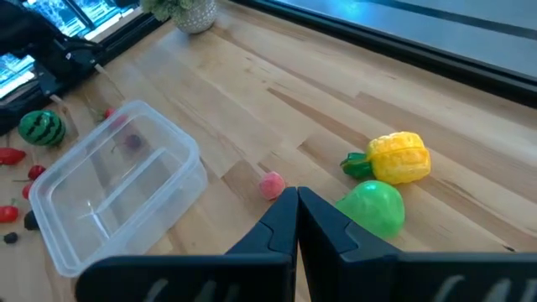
Does a leftward nudge carry the yellow toy at <399, 158> away from the centre or toward the centre of the image?
Answer: Toward the centre.
Measuring sideways from the yellow toy at <399, 158>, which edge of the frame, left or right, could a ruler reach only in the longest distance?
Answer: Left.
